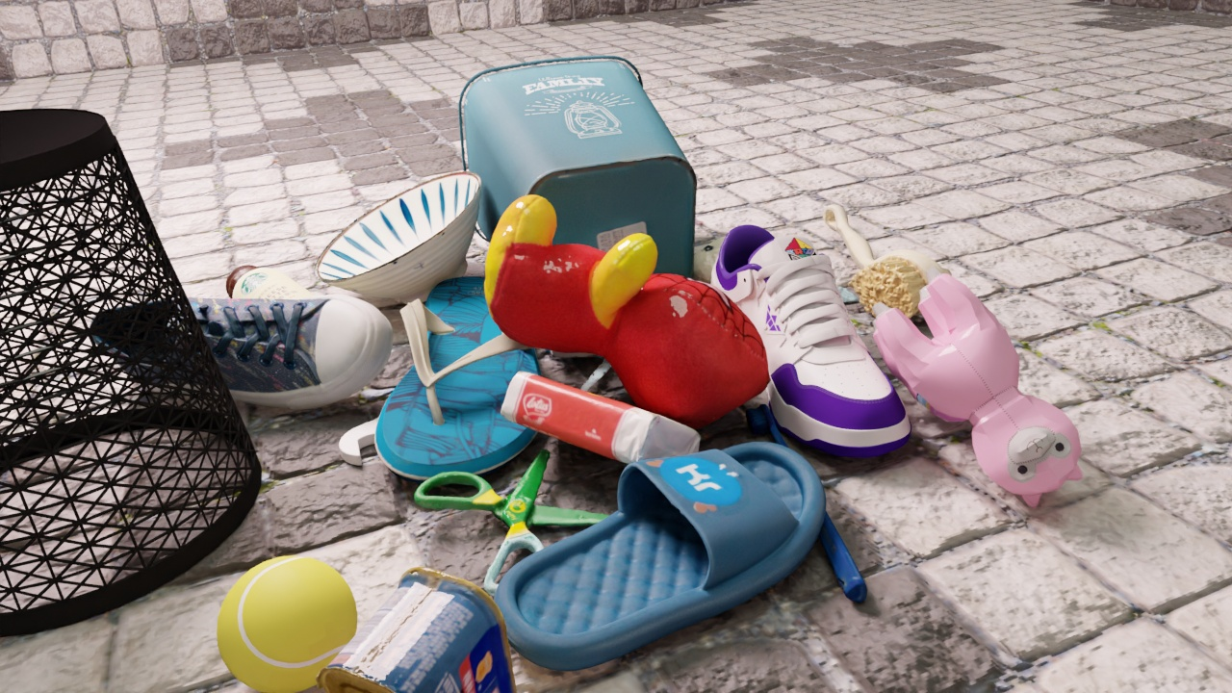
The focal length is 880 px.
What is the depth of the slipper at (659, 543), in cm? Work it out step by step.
Edges: (502, 612), (819, 478)
Actual size across the line of sight ≈ 18.9 cm
Size in pixels = √((819 - 502)² + (612 - 478)²) = 344 px
Distance = focal length · actual size / size in pixels = 880 · 18.9 / 344 = 48.3 cm
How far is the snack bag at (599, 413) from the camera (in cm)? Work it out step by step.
Edges: (507, 387), (696, 452)
Actual size across the line of sight ≈ 13.1 cm
Size in pixels = √((696 - 507)² + (452 - 387)²) = 200 px
Distance = focal length · actual size / size in pixels = 880 · 13.1 / 200 = 57.6 cm
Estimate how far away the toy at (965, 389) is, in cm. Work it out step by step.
Edges: (880, 304), (1051, 491)
Actual size across the line of sight ≈ 16.5 cm
Size in pixels = √((1051 - 880)² + (491 - 304)²) = 253 px
Distance = focal length · actual size / size in pixels = 880 · 16.5 / 253 = 57.4 cm
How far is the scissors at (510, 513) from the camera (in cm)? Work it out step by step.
Edges: (489, 593), (605, 514)
Actual size across the line of sight ≈ 8.5 cm
Size in pixels = √((605 - 489)² + (593 - 514)²) = 140 px
Distance = focal length · actual size / size in pixels = 880 · 8.5 / 140 = 53.4 cm
